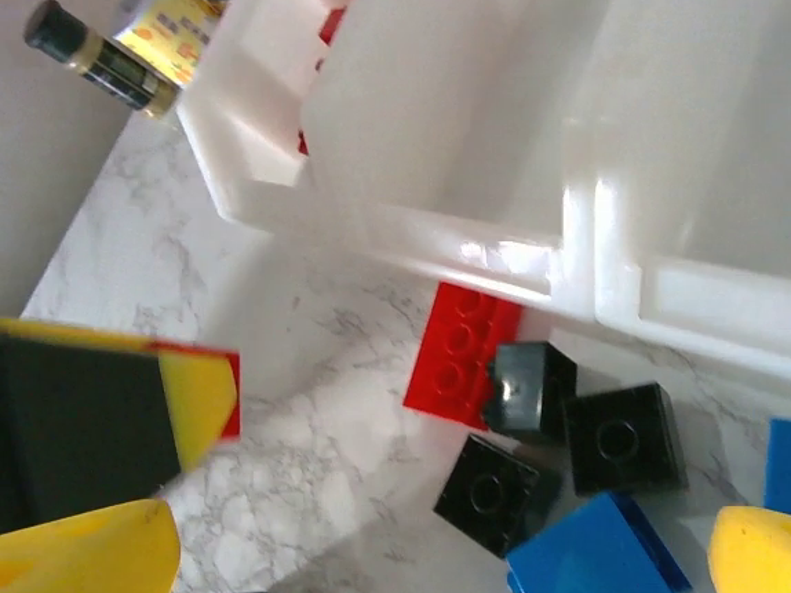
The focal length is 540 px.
tool tip to the blue brick at 593,567 = 3 in.
